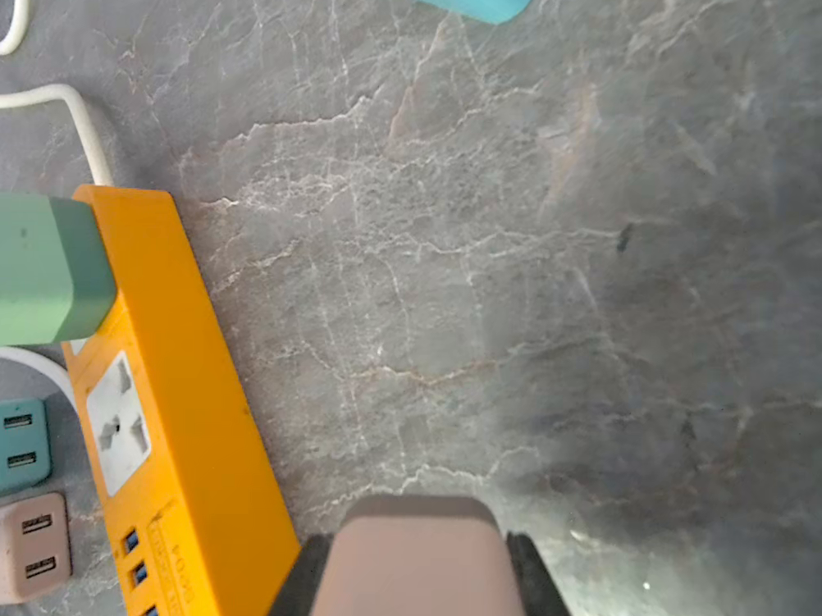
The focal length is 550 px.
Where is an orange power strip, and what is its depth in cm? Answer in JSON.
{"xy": [200, 528], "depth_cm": 15.3}
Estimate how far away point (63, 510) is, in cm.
27.1
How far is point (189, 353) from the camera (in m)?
0.18
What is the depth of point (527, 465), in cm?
12.5
